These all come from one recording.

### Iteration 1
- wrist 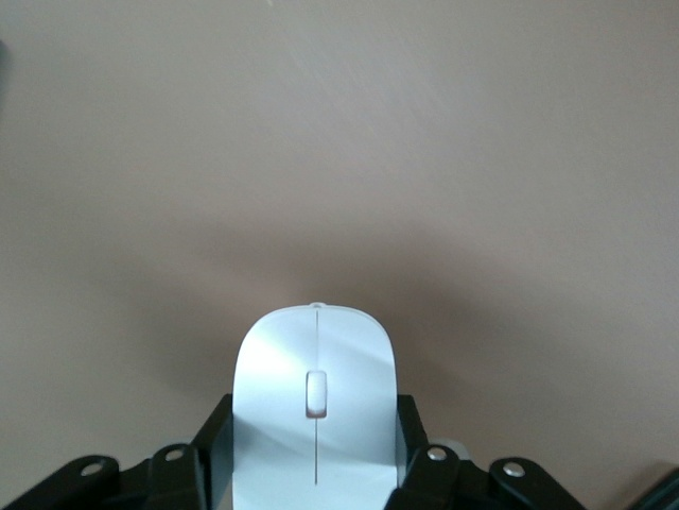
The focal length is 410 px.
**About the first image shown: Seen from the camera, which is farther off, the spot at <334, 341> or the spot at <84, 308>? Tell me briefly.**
The spot at <84, 308>.


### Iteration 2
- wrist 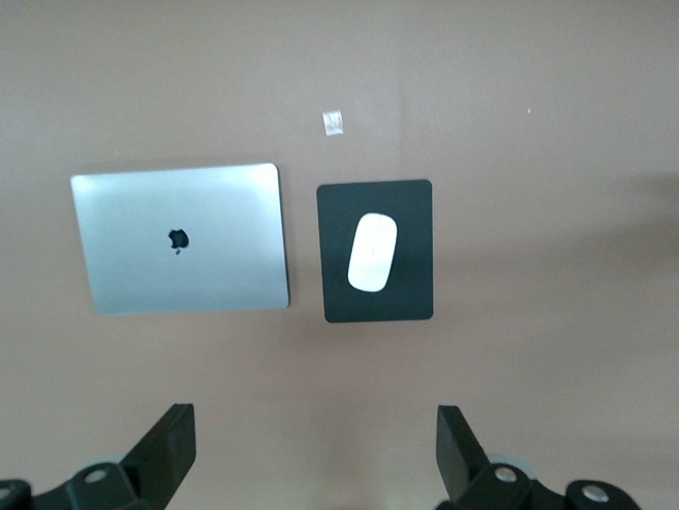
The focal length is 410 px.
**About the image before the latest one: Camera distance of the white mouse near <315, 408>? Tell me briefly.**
Looks like 14 centimeters.

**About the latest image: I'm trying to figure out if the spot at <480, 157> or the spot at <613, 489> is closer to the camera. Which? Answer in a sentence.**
It's the spot at <613, 489>.

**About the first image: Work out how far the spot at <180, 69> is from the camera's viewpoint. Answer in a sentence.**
The camera is 23 centimeters from the spot at <180, 69>.

